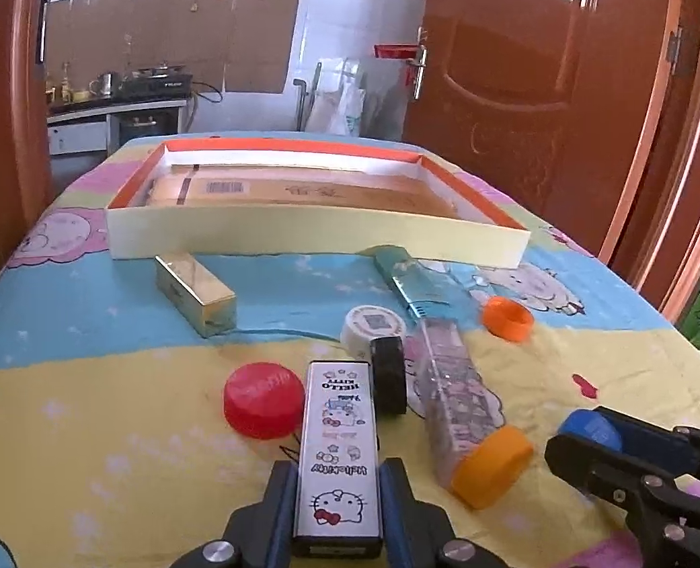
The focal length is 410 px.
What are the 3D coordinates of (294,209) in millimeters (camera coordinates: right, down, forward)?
(-33, -46, 248)

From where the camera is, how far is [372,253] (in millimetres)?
275

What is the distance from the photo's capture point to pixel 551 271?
1.080 feet

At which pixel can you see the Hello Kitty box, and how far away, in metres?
[339, 458], 0.114 metres

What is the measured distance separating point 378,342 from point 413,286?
9.1 cm

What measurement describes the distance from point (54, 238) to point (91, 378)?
0.166 meters

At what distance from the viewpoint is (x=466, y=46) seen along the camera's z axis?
954 mm

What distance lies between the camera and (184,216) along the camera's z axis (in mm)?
232

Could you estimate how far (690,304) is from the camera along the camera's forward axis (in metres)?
0.569

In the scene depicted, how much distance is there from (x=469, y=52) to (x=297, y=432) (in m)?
1.108

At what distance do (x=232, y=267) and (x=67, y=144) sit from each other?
5.842 feet

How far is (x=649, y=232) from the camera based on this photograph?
575 millimetres

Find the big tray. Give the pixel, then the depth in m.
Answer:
(310,232), 0.258 m

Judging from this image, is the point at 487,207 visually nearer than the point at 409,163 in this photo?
Yes

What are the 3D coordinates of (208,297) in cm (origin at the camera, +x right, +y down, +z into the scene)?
(-6.3, 0.5, 17.9)

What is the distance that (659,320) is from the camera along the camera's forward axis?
0.302 m

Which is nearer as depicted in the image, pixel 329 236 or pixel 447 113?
pixel 329 236

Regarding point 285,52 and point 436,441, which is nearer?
point 436,441

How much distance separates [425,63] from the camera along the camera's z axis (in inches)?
45.08
